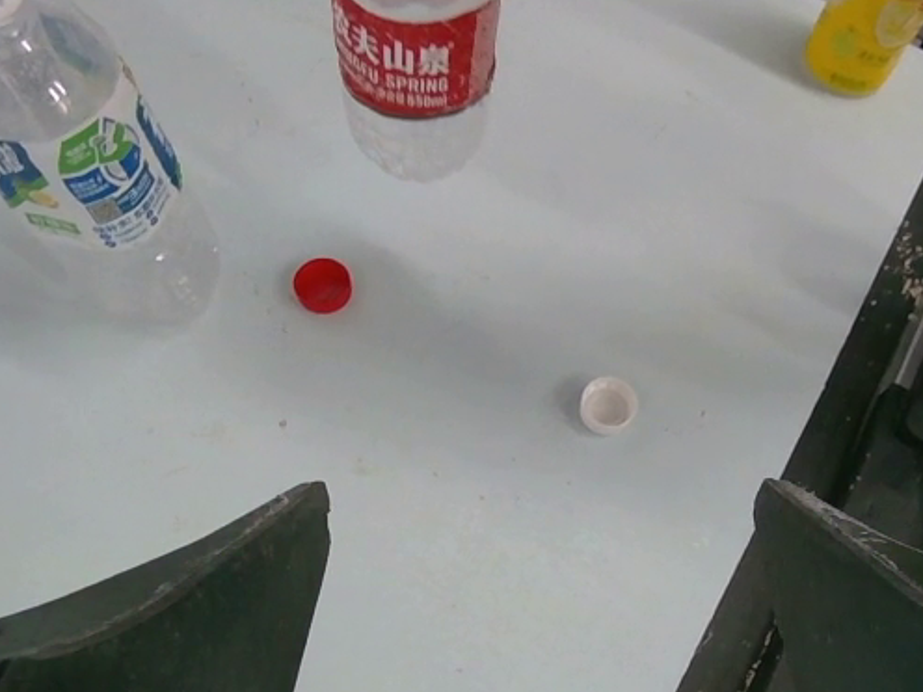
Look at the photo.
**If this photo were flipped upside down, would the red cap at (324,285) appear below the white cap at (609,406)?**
yes

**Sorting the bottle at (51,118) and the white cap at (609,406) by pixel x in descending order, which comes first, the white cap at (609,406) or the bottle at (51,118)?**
the white cap

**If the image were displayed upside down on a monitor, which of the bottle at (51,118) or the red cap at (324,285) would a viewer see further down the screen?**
the bottle

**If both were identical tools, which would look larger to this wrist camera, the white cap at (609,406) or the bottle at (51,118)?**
the bottle

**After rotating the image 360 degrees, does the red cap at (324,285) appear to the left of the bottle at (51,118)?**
no

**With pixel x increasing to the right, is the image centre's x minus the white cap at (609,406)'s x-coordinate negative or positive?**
negative

